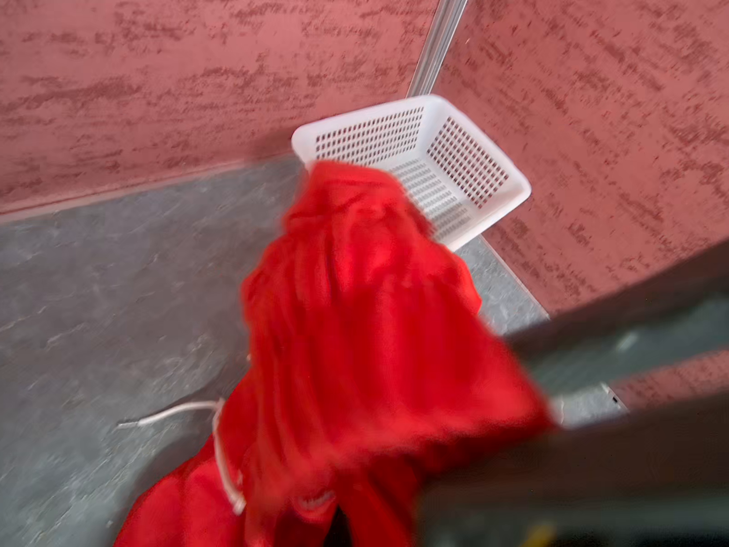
Question: Please tell me whether the point at (100, 278) or the point at (469, 64) is farther from the camera.
Answer: the point at (469, 64)

Question: What distance separates the point at (655, 249) from the camera?
Answer: 42.1 cm

Question: what is distance of the point at (97, 147) to the camera
Answer: 40.8 cm

Question: Between the point at (678, 38) and the point at (552, 193), which is nearer the lens?
Answer: the point at (678, 38)

